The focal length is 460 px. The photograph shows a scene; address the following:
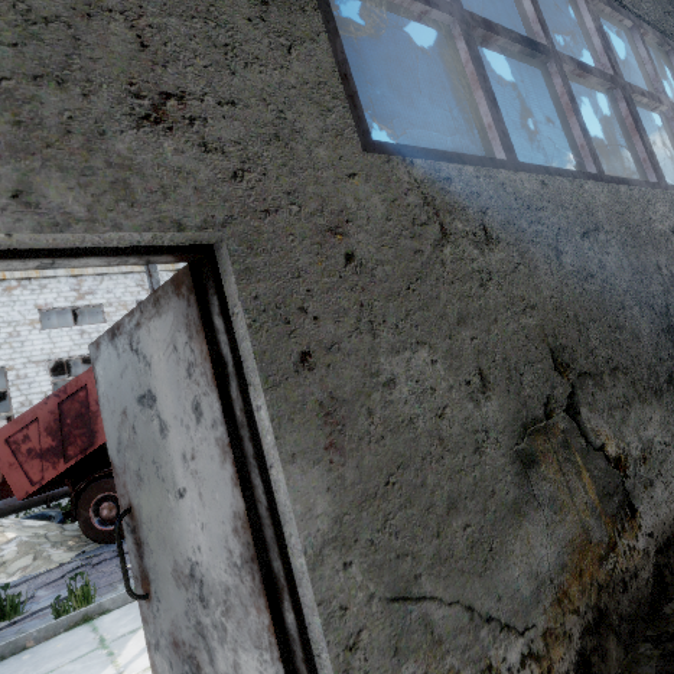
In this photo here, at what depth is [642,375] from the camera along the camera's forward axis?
3.14m

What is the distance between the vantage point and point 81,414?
368 inches

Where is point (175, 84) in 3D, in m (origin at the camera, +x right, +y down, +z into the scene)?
(-0.59, -0.92, 1.65)

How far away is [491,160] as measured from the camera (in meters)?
2.86

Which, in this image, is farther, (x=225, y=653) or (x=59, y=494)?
(x=59, y=494)

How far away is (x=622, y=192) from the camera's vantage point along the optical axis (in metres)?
3.83

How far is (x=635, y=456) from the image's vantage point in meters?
2.80

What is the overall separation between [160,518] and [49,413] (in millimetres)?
8849

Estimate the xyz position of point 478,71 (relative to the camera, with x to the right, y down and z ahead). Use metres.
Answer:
(0.94, -1.78, 3.07)

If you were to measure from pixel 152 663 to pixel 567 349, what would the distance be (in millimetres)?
2739

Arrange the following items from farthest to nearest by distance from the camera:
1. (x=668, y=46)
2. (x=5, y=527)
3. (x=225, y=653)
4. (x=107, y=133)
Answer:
(x=5, y=527), (x=668, y=46), (x=225, y=653), (x=107, y=133)

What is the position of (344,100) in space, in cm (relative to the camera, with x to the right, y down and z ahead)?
(3, -112, 216)

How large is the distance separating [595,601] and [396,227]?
199 centimetres

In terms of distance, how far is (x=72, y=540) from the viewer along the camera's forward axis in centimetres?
1001

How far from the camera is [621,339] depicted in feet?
10.2

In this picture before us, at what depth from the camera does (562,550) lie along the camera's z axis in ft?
7.19

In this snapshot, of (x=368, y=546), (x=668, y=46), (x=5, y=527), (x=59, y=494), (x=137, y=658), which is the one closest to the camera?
(x=368, y=546)

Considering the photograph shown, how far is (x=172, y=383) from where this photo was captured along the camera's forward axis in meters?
1.89

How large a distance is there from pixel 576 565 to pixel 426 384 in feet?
3.86

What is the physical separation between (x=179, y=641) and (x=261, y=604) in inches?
30.2

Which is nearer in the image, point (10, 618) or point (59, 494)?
point (10, 618)

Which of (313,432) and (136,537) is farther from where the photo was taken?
(136,537)

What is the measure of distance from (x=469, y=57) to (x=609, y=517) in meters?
2.93
